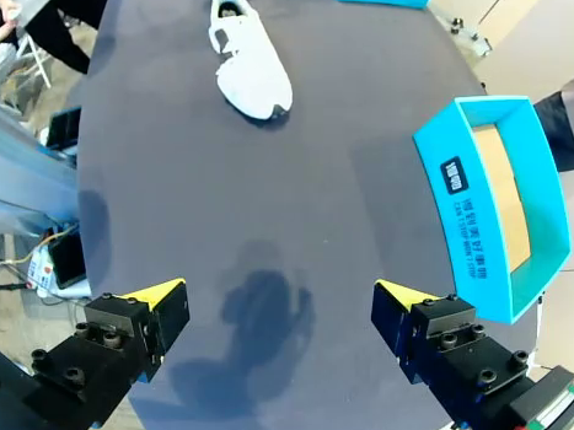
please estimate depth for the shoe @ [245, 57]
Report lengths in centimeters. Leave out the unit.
36.4
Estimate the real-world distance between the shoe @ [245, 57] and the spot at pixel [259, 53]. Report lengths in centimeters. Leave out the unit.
2.6
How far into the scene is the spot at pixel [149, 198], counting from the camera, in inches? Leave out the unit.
15.0
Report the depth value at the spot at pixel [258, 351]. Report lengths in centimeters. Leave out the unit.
36.6
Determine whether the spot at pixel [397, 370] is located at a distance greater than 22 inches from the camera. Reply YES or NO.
NO.
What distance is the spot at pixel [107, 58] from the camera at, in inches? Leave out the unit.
16.0
